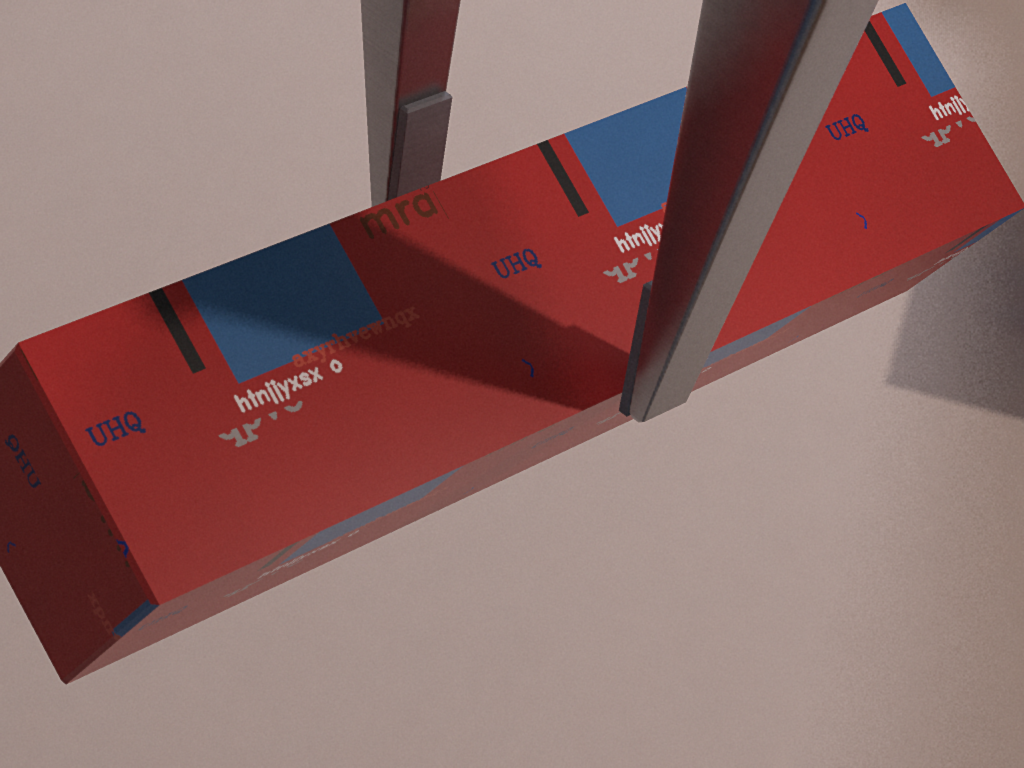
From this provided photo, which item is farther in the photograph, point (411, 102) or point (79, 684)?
point (79, 684)

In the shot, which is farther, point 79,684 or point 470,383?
point 79,684

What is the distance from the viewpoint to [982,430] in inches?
30.66

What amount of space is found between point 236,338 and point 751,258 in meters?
0.082

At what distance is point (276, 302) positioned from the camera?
475mm

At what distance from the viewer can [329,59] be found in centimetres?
83.0

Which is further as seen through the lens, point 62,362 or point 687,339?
point 687,339

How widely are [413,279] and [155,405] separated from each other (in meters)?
0.053

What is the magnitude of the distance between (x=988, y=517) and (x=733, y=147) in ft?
1.082

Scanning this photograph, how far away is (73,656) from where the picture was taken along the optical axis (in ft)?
1.536

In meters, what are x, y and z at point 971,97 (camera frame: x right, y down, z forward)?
(0.123, -0.077, 0.822)

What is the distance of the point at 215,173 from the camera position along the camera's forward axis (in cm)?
81.6

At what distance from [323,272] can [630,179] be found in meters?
0.065

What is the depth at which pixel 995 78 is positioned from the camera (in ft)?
2.704

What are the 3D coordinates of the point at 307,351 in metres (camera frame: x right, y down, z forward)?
(-0.032, -0.005, 0.474)

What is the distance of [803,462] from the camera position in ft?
2.545

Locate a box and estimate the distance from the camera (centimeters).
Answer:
(433,351), 48.5 centimeters

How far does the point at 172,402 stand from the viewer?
0.459 m
